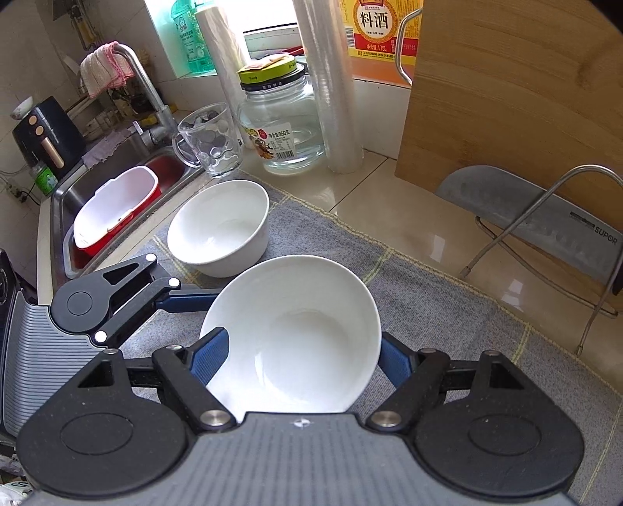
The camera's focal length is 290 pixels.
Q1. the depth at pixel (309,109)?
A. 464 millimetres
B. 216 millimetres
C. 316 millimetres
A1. C

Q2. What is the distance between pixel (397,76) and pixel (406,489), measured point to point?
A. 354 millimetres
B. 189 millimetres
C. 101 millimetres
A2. A

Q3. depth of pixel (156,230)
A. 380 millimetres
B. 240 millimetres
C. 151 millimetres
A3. A

